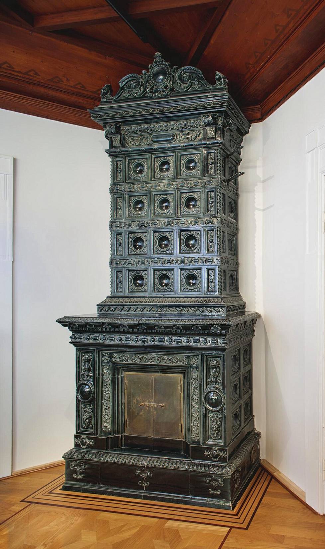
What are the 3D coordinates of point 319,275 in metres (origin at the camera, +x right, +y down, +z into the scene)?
(1.00, 0.01, 2.69)

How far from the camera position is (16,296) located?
3.35 m

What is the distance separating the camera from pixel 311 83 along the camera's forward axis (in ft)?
9.21

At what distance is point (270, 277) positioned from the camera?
10.9ft

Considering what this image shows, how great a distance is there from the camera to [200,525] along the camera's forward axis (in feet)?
8.25

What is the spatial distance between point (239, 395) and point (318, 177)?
5.32 feet

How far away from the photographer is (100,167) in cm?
367

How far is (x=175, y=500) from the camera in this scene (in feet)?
9.07

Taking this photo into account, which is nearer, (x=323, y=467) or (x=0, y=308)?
(x=323, y=467)

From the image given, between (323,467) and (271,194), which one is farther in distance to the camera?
(271,194)

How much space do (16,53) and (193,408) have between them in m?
2.85

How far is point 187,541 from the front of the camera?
7.74 ft

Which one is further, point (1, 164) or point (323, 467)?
point (1, 164)

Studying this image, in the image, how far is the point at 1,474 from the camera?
125 inches

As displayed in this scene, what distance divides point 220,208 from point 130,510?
2092mm

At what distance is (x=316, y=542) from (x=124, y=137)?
2904mm

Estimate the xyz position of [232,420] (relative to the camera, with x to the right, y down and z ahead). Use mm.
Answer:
(479, 1005, 2896)

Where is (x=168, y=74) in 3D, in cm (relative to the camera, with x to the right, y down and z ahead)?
(4, -143, 302)

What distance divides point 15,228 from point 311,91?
2.39 m

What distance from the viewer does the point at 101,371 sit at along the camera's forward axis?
3.00 m

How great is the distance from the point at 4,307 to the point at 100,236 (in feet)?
3.26
